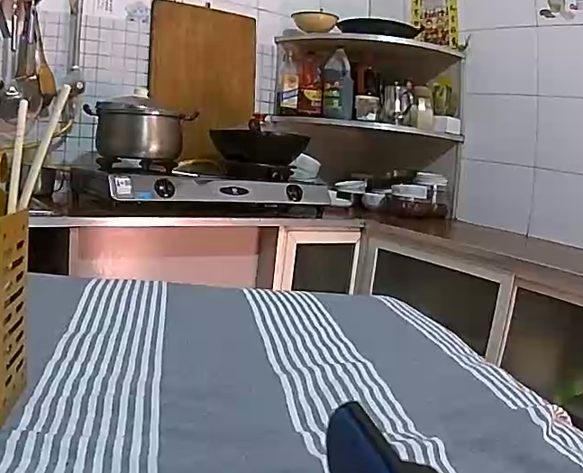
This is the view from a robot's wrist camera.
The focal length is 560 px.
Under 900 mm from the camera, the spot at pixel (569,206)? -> no
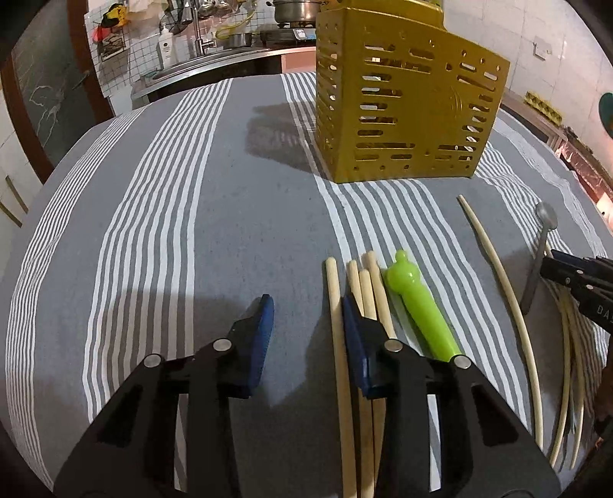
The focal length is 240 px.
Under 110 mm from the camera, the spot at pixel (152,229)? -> no
